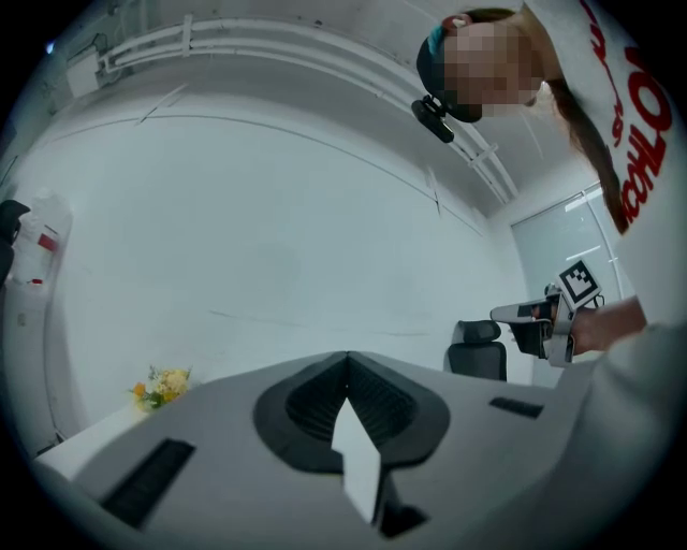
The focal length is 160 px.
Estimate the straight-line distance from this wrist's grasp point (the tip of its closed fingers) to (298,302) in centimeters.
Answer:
50.0

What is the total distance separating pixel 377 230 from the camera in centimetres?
82.7

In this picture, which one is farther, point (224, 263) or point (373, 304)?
point (373, 304)

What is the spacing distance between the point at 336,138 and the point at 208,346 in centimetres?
134.4

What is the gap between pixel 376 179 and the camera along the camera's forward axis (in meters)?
0.95

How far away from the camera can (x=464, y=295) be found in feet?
3.41

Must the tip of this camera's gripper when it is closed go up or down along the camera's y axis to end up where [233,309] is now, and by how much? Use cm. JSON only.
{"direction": "down", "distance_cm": 6.6}

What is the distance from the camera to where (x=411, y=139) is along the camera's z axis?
148.7 centimetres

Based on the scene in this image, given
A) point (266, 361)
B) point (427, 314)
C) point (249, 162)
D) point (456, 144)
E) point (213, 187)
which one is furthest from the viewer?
point (456, 144)

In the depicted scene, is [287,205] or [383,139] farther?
[383,139]

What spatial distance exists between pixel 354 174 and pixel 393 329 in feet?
2.91

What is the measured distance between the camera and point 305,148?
0.79 m

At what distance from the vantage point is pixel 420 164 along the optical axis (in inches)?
54.93

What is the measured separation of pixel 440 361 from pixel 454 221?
1.19 m

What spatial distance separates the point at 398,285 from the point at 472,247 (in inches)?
45.72

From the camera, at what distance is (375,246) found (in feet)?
2.60

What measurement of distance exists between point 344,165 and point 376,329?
0.92 meters

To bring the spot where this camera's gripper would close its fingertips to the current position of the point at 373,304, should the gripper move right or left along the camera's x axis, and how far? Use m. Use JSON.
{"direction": "right", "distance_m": 0.120}

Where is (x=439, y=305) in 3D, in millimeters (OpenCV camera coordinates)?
(576, 189, 886)

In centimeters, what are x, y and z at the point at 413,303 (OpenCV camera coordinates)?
(36.5, 15.2, 80.1)

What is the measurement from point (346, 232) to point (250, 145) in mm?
705

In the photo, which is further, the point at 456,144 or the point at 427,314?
the point at 456,144

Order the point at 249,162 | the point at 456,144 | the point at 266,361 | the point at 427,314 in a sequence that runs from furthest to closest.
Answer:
the point at 456,144, the point at 427,314, the point at 249,162, the point at 266,361

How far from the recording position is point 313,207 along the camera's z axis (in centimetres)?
70.7

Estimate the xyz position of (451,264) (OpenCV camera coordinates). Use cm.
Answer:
(78.3, -7.0, 105.6)

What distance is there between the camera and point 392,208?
36.64 inches

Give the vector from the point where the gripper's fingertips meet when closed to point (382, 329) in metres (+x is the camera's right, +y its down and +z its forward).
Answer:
(0.163, 0.190, 0.577)
